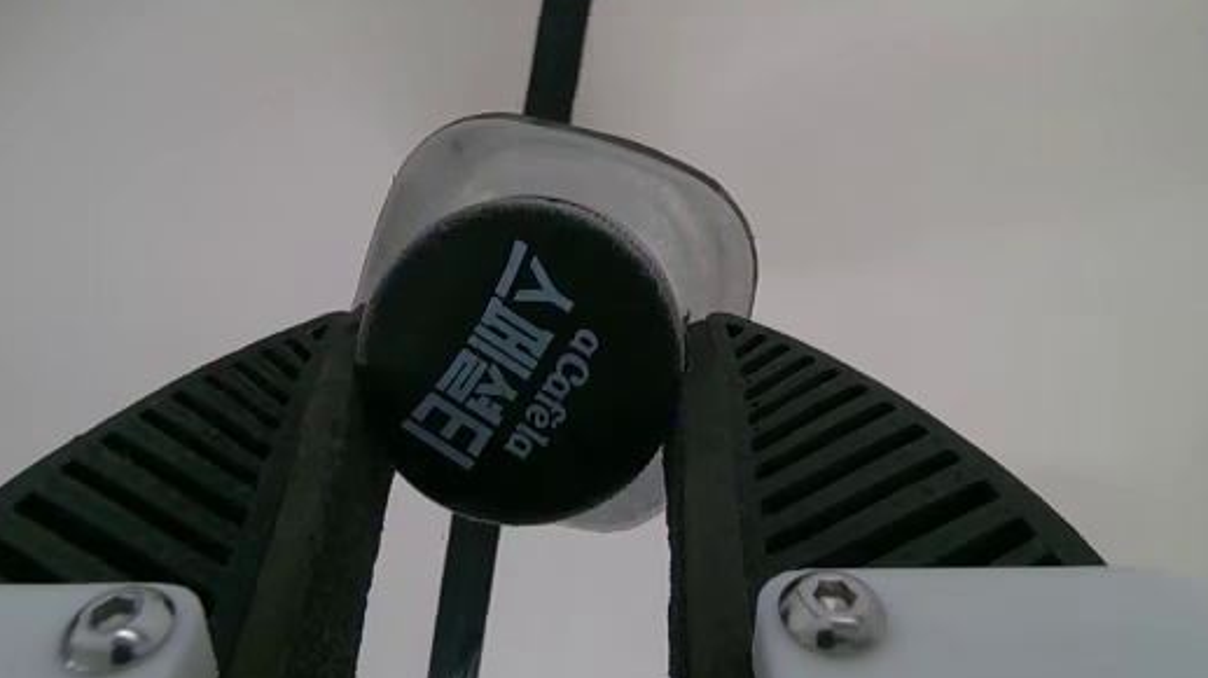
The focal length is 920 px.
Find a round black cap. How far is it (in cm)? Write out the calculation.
Pixel: (517, 349)
Edge pixels: (358, 361), (681, 361)
Size in pixels = 681 - 358 = 323 px
True size ~ 3.8 cm
Depth = focal length * true size / size in pixels = 920 * 3.8 / 323 = 10.8 cm
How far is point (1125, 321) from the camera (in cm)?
35.3
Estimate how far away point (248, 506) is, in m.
0.083
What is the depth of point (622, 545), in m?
0.338
